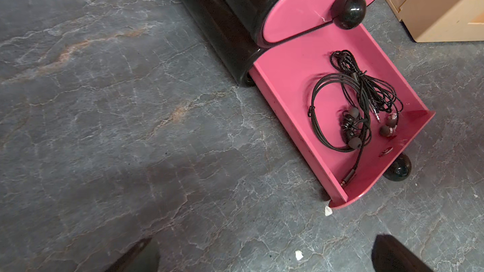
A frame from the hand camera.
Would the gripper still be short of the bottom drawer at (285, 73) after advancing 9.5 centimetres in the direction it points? yes
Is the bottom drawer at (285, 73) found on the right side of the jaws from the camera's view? yes
